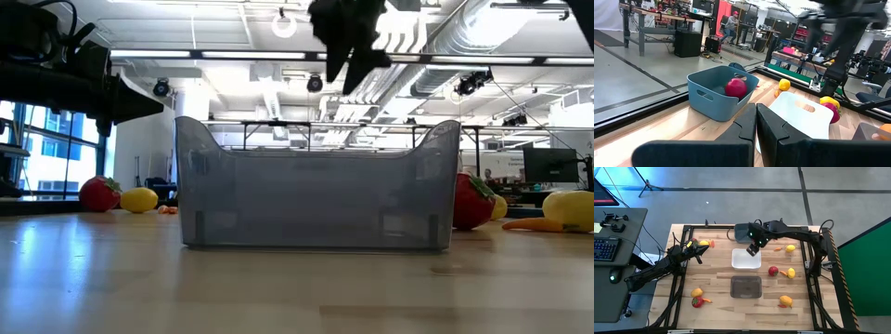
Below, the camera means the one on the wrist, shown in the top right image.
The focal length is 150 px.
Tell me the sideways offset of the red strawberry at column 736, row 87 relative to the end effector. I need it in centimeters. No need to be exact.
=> left 3
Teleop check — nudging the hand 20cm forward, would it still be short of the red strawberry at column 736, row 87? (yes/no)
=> yes
